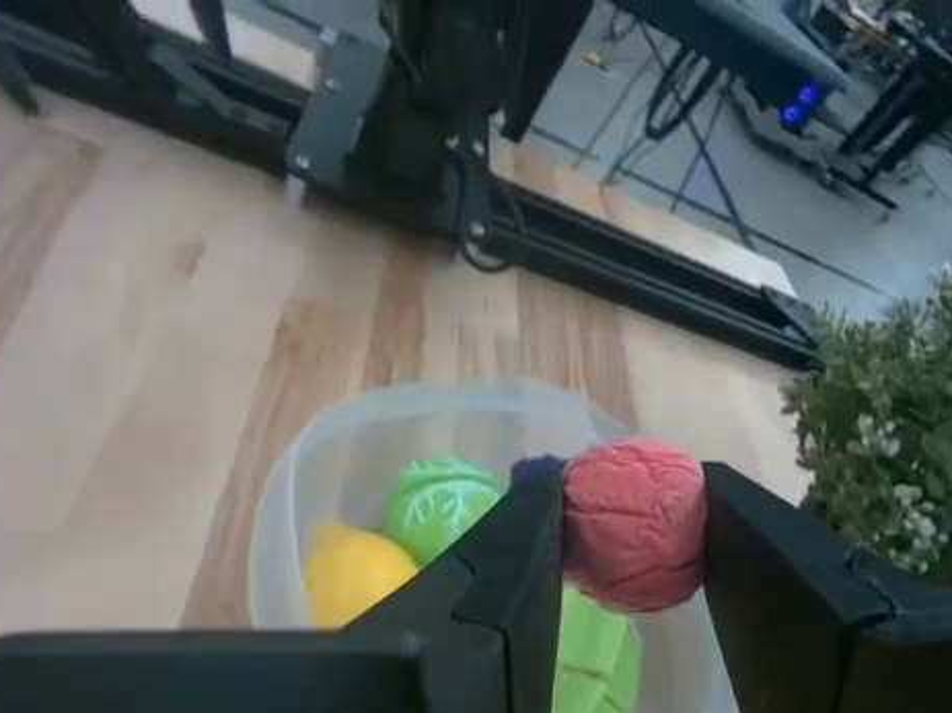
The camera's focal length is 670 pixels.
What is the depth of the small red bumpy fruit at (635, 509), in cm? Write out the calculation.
Physical span ≈ 2.5 cm
Opposite edges: (635, 440), (635, 611)
Apparent span = 611 - 440 = 171 px
Depth = focal length × physical span / apparent span = 670 × 2.5 / 171 = 9.8 cm
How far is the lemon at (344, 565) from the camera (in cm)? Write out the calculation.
Physical span ≈ 2.9 cm
Opposite edges: (307, 592), (384, 538)
Apparent span = √((384 - 307)² + (592 - 538)²) = 94 px
Depth = focal length × physical span / apparent span = 670 × 2.9 / 94 = 20.7 cm
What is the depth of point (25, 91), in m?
0.338
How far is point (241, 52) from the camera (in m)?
0.448
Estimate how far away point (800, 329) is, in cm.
56.3
